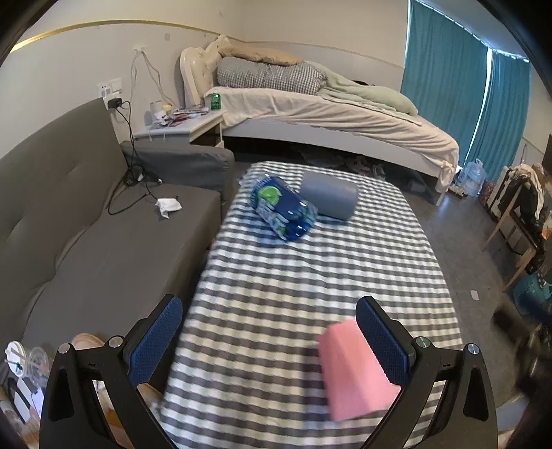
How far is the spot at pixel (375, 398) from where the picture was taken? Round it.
roughly 5 inches
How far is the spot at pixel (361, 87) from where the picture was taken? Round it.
roughly 55 inches
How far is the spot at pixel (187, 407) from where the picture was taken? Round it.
roughly 6 inches
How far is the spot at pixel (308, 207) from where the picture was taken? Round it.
roughly 12 inches
